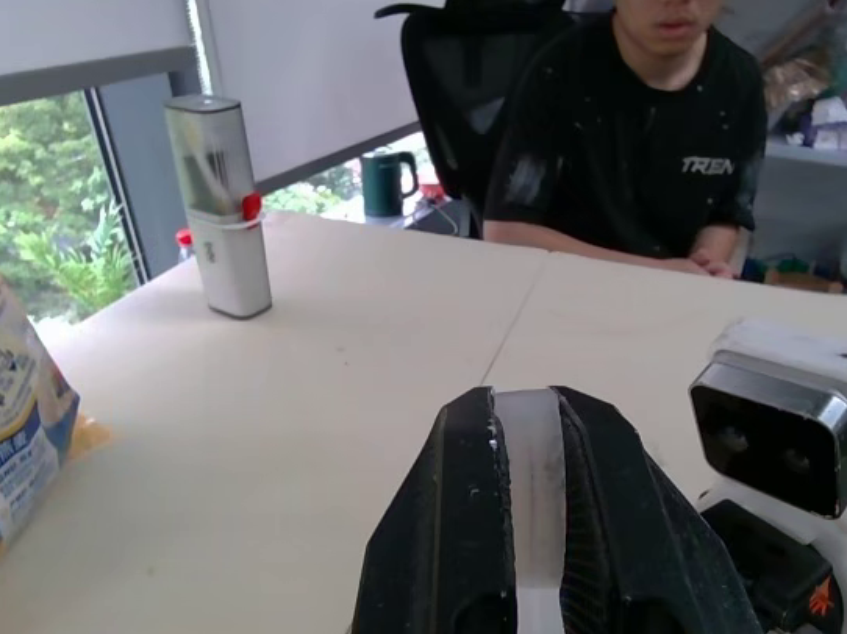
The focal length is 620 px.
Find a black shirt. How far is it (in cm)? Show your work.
Location: (630, 135)
Edge pixels: (509, 121), (762, 153)
Size in pixels = √((762 - 509)² + (153 - 121)²) = 255 px
Real size ≈ 40.3 cm
Depth = focal length × real size / size in pixels = 620 × 40.3 / 255 = 98.0 cm
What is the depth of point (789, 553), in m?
0.174
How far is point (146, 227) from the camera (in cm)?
101.7
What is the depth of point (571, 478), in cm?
8.0
